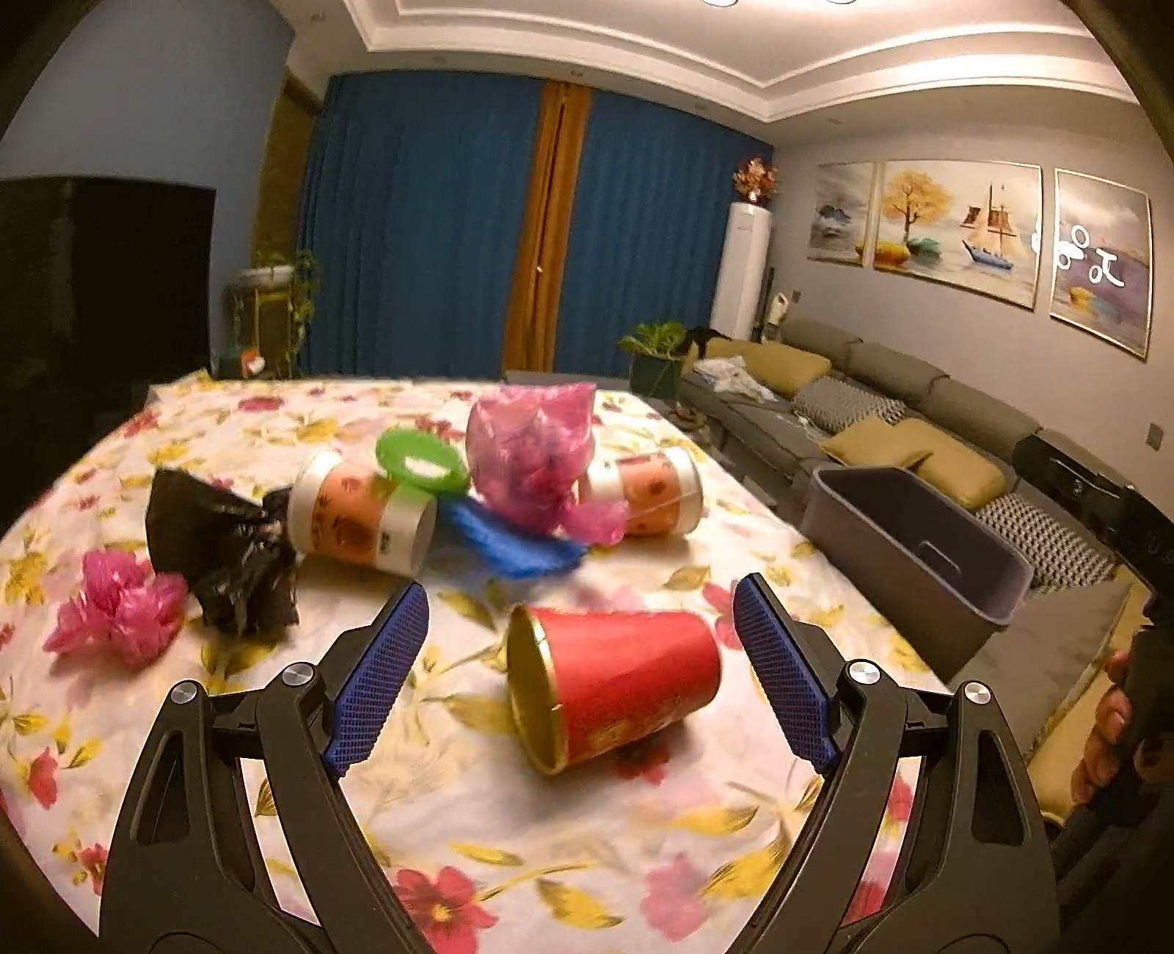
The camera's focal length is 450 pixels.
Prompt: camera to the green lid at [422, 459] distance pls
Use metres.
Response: Looks like 0.239m.

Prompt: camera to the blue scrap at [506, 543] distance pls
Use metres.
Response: Looks like 0.262m.

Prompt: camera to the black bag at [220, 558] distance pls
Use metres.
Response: Looks like 0.194m.

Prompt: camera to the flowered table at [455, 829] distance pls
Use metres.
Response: Looks like 0.122m.

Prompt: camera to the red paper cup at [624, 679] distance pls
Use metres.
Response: Looks like 0.144m.

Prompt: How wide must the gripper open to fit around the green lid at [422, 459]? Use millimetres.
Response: I'd say 34mm.

